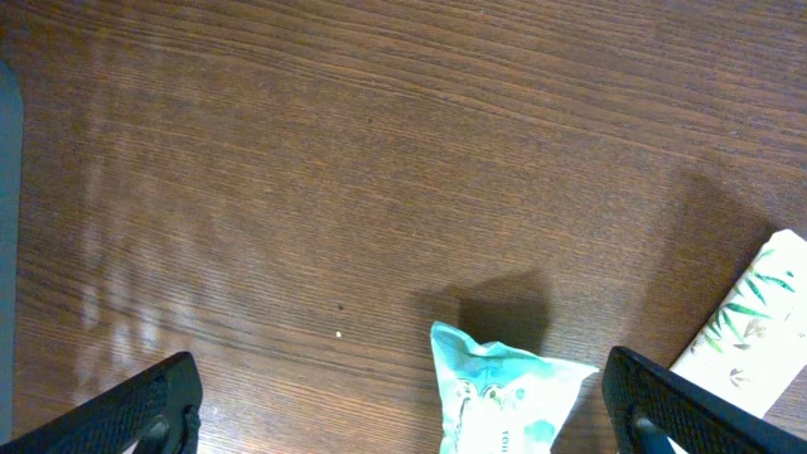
Give the lateral move that would center the gripper on the white Pantene tube.
(A) 15 centimetres left (B) 15 centimetres right
-> B
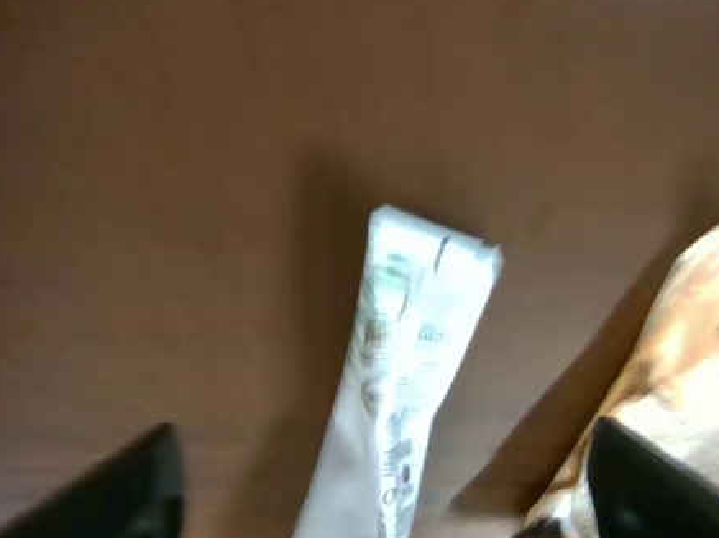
Give the lateral move that would center the gripper on the white tube. A rough figure will do.
-> 2 centimetres right
